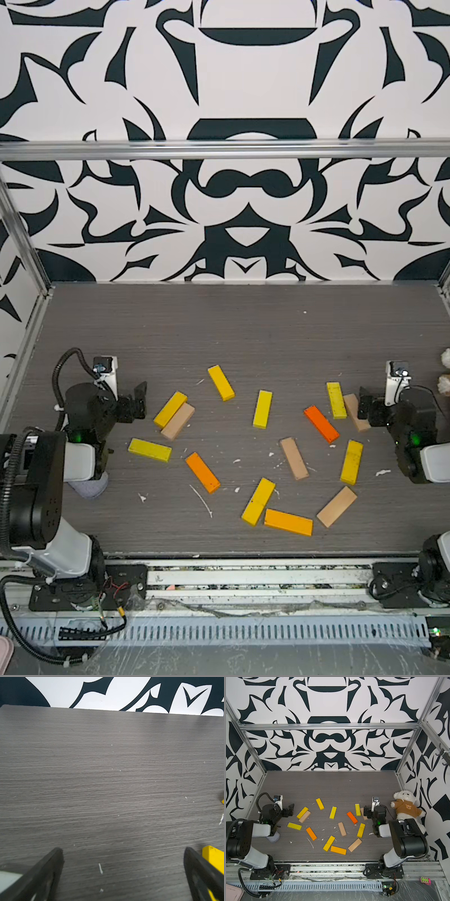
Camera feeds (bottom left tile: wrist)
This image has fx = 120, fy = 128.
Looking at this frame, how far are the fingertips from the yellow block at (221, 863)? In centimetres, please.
~12.0 cm

